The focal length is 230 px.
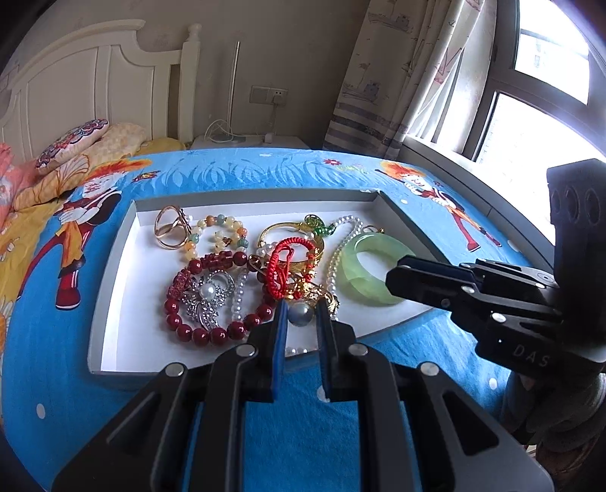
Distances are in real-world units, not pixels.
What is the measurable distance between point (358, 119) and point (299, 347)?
2.939 feet

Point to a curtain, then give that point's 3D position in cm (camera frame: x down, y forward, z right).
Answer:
(390, 76), at (-65.0, 65.4, 33.2)

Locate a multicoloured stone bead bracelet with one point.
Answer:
(221, 236)

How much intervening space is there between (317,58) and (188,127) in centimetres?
68.6

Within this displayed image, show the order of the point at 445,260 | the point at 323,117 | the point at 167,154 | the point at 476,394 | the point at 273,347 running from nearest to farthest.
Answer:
the point at 273,347
the point at 476,394
the point at 445,260
the point at 167,154
the point at 323,117

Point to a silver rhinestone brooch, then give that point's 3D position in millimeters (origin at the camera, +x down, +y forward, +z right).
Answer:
[206,293], at (30, 145, -63)

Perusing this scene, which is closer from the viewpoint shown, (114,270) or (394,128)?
(114,270)

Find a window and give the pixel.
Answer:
[530, 114]

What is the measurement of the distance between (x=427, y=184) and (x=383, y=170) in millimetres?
114

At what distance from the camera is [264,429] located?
10.1cm

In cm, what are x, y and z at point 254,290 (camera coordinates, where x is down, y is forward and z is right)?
(3.1, 16.9, -3.5)

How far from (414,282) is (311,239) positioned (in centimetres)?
11.3

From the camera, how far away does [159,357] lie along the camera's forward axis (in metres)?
0.12

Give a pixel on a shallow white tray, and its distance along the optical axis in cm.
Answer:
(114, 265), 13.2 cm

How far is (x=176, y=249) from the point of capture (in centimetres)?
18.6

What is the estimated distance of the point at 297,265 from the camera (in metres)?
0.18

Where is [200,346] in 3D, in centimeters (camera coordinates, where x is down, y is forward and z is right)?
(6.2, 12.9, -6.5)

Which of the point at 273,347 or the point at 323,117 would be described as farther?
the point at 323,117

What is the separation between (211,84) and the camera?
2.598 feet

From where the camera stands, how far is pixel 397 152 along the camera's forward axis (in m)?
0.68

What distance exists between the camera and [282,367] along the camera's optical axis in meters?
0.08

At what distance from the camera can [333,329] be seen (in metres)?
0.09

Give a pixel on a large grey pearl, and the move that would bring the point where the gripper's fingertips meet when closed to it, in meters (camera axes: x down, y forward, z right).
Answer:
[301, 313], offset (-0.001, -0.010, 0.000)
